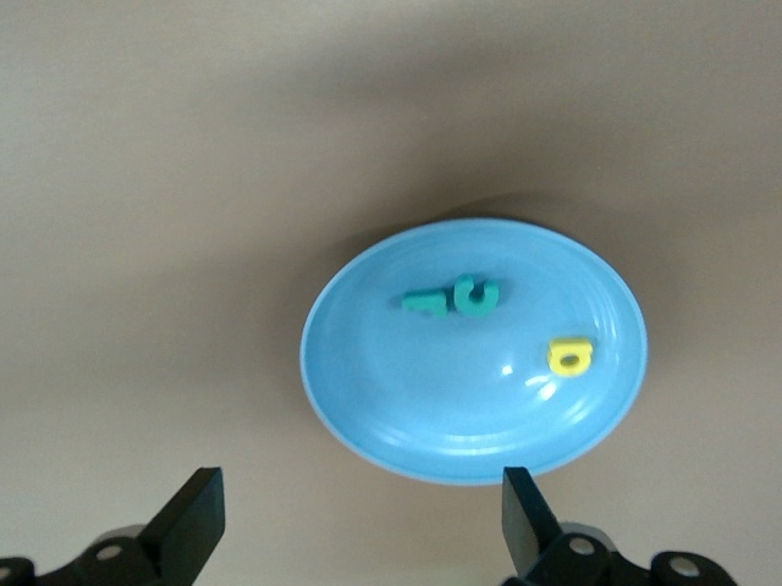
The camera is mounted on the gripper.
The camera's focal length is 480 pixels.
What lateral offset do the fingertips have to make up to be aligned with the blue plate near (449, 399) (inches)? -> Maybe 1.8 in right.
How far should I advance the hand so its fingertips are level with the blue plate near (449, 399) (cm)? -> The blue plate near (449, 399) is 14.8 cm ahead.
